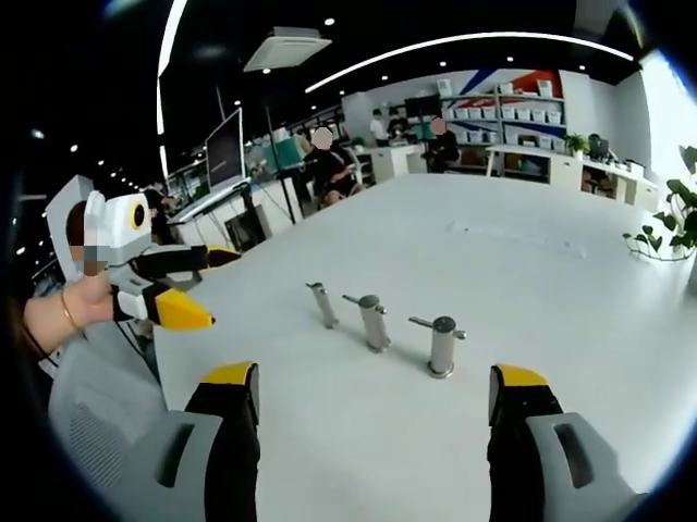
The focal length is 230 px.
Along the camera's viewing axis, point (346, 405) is 19 centimeters out.
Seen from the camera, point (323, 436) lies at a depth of 16 centimeters.
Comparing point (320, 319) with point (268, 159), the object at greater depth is point (268, 159).
